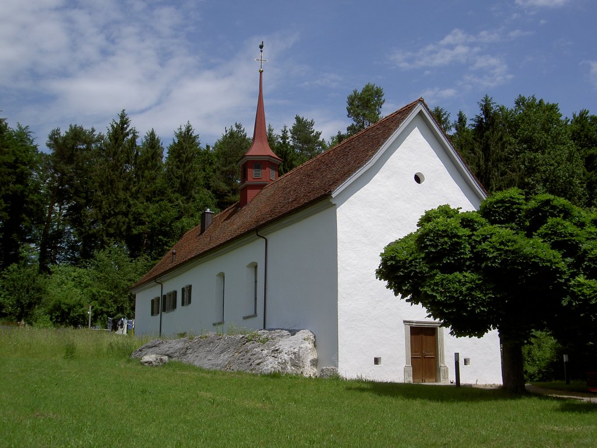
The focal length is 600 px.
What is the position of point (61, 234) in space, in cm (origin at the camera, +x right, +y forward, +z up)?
(-1910, 4806, -87)

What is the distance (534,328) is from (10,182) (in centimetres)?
4242

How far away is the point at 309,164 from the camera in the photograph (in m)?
23.0

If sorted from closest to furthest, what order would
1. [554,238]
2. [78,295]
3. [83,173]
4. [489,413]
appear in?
[489,413] < [554,238] < [78,295] < [83,173]

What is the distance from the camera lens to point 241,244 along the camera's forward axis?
21719 millimetres

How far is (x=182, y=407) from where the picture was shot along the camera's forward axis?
9.58m

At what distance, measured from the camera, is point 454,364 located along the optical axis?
18.0 meters

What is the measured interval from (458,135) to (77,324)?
29005mm

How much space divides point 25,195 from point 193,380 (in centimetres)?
3793

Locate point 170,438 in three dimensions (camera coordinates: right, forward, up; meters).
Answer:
(-1.57, 7.32, -2.64)

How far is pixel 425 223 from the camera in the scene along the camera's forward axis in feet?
42.1

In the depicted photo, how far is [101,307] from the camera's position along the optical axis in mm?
40531

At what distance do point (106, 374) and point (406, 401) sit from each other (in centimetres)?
690

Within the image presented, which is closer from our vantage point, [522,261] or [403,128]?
[522,261]

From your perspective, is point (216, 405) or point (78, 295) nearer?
point (216, 405)

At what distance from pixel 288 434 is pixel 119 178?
43.3 m

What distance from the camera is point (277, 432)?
7.92m

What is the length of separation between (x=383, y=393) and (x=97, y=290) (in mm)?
33110

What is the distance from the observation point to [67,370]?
47.1 ft

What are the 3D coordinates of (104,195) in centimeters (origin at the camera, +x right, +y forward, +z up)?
(-1537, 4712, 223)

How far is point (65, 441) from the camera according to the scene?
6.93m

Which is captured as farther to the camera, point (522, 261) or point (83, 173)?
point (83, 173)

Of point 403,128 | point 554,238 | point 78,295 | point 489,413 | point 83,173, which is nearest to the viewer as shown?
point 489,413
